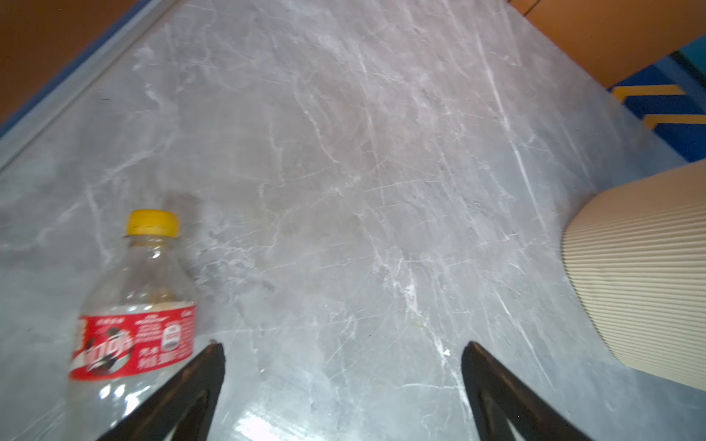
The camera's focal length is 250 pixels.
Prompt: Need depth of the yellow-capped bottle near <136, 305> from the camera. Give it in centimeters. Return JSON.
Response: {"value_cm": 14.9}

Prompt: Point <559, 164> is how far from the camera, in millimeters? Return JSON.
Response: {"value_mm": 361}

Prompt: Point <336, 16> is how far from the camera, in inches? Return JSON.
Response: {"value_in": 11.8}

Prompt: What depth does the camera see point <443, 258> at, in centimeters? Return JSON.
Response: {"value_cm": 27.5}

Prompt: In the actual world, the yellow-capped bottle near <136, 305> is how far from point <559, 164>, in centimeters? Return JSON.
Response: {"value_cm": 50.5}

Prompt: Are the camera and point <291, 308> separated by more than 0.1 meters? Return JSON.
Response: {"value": true}

